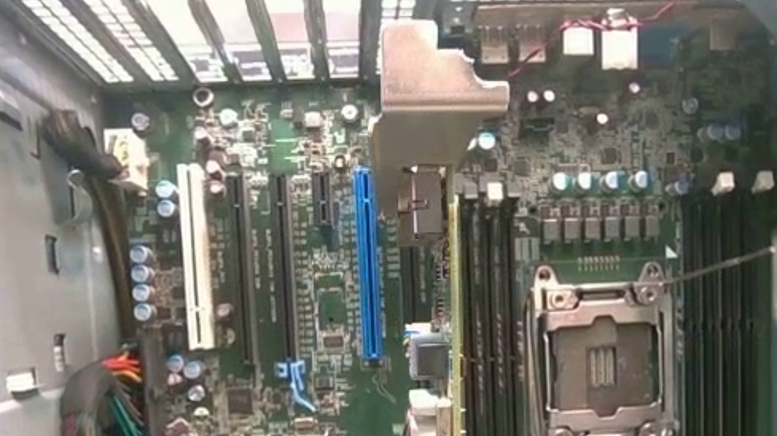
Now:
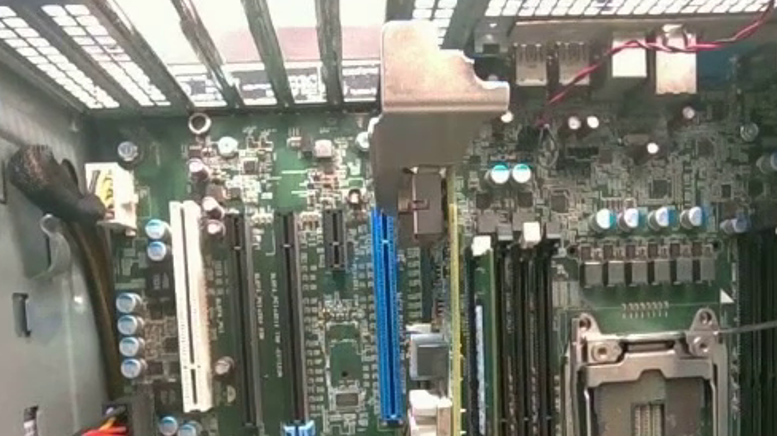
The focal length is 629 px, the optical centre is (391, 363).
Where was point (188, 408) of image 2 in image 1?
[193, 346]
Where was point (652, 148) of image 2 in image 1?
[601, 119]
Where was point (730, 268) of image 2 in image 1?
[674, 226]
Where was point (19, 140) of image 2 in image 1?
[50, 106]
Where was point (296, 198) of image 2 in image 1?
[288, 163]
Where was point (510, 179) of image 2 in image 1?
[477, 146]
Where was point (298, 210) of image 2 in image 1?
[290, 174]
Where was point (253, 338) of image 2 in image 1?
[251, 286]
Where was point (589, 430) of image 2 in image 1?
[549, 370]
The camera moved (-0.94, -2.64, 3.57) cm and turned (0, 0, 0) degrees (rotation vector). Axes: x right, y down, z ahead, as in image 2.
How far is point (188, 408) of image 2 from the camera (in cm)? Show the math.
Same point in image 1: (193, 346)
Lens distortion: small
Without the rotation = (193, 346) rotated by (0, 0, 0) degrees = (193, 346)
Parallax in y = 346 − 408 = -62 px
Pixels from centre = 346 − 363 = -17 px
Depth = (focal length × move down − pixels from centre × move ahead) / parallax = (629 × (-2.64) − (-17) × 3.57) / (-62) = (-1660.56 − (-60.69)) / (-62) = -1599.87 / (-62) = 25.8 cm
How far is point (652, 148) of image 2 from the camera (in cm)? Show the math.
Same point in image 1: (601, 119)
Lens distortion: small
Without the rotation = (601, 119) rotated by (0, 0, 0) degrees = (601, 119)
Parallax in x = 601 − 652 = -51 px
Pixels from centre = 601 − 391 = 210 px
Depth = (focal length × move right − pixels from centre × move ahead) / parallax = (629 × (-0.94) − 210 × 3.57) / (-51) = (-591.26 − 749.7) / (-51) = -1340.96 / (-51) = 26.3 cm
